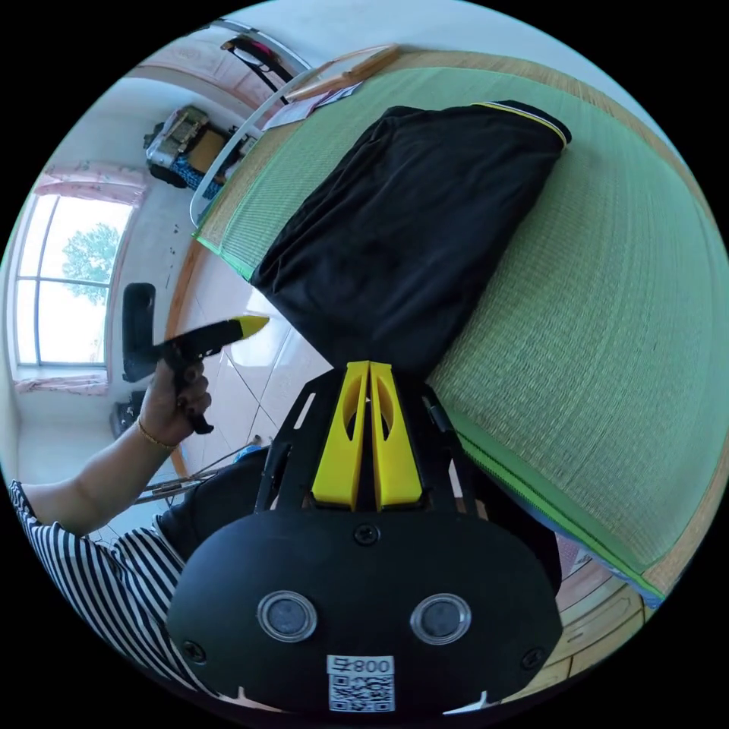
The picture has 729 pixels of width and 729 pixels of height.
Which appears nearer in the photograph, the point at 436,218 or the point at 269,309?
the point at 436,218

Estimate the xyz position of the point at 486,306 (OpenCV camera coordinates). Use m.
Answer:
(0.130, -0.069, 0.207)

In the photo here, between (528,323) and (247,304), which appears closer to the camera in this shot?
(528,323)

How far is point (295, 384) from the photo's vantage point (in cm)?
128.0

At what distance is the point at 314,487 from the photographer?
60mm

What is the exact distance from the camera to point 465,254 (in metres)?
0.188

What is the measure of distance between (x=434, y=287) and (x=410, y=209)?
0.403 feet

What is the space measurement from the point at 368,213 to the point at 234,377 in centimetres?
179.6

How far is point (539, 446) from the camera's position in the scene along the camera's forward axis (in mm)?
174

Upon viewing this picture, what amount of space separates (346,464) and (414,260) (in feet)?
0.756

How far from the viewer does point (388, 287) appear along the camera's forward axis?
0.787ft

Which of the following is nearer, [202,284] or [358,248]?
[358,248]

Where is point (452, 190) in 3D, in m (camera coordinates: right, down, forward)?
(0.105, -0.220, 0.197)

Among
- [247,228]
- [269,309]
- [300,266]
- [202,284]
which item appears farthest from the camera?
[202,284]

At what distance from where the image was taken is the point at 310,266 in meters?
0.282

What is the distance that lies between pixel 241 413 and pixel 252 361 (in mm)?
456

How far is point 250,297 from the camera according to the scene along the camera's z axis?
61.20 inches

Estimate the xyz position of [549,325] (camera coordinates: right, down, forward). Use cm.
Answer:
(19.4, -4.7, 17.6)

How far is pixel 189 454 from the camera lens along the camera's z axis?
7.818 ft

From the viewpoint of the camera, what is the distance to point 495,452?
193mm

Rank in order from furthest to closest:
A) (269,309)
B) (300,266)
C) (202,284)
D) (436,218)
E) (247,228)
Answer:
(202,284) → (269,309) → (247,228) → (300,266) → (436,218)

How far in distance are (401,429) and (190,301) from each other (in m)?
3.541

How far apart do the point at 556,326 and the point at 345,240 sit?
279 mm
